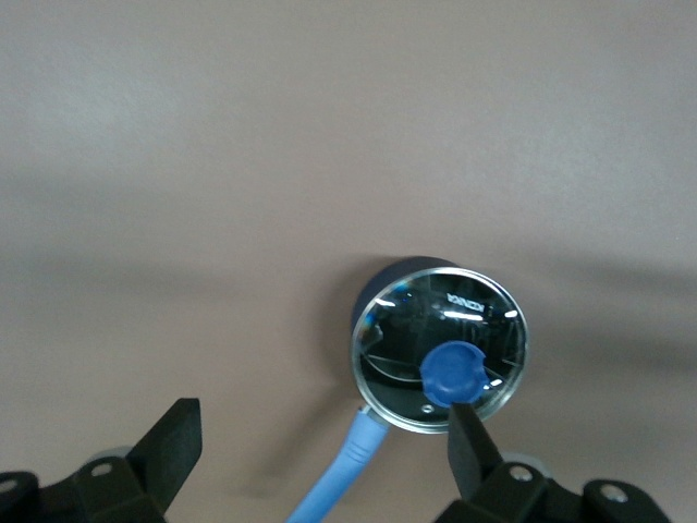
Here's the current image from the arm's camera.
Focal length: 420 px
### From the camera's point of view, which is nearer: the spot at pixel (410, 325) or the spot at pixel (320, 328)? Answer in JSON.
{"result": "spot at pixel (410, 325)"}

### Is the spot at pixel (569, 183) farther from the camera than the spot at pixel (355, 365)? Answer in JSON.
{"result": true}

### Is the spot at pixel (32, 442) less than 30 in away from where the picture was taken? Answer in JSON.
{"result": true}

